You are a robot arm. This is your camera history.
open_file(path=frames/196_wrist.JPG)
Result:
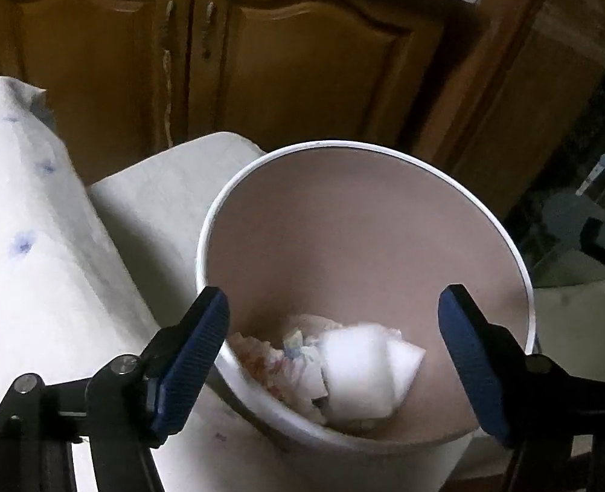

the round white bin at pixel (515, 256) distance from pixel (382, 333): 15.7 centimeters
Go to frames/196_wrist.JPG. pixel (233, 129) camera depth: 74.0 centimeters
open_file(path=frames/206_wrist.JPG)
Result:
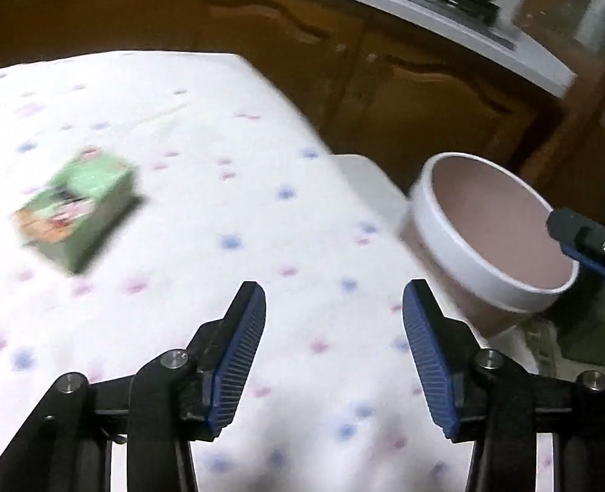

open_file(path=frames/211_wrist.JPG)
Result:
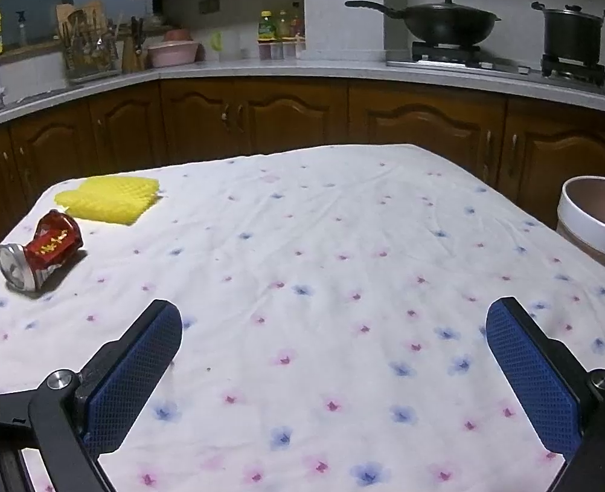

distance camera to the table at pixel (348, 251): 35.8 centimeters
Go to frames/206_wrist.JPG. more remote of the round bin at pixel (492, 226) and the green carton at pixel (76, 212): the round bin
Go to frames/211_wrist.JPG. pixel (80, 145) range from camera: 122.0 centimeters
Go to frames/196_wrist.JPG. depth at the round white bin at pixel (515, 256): 22.5 centimeters
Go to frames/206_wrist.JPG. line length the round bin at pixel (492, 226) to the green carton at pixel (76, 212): 47.0 centimeters
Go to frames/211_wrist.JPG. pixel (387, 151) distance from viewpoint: 60.2 centimeters
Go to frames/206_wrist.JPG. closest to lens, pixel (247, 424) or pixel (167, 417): pixel (167, 417)
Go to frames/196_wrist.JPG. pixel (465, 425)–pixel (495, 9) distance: 63.1 centimeters
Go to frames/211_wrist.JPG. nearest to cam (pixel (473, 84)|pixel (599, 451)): pixel (599, 451)
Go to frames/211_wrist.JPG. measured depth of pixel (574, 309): 24.7 centimeters
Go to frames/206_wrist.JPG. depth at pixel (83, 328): 19.2 centimeters
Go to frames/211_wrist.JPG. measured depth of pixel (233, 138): 132.4 centimeters
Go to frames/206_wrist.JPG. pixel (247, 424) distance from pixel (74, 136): 28.2 centimeters
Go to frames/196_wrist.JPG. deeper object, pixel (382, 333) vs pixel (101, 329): pixel (382, 333)
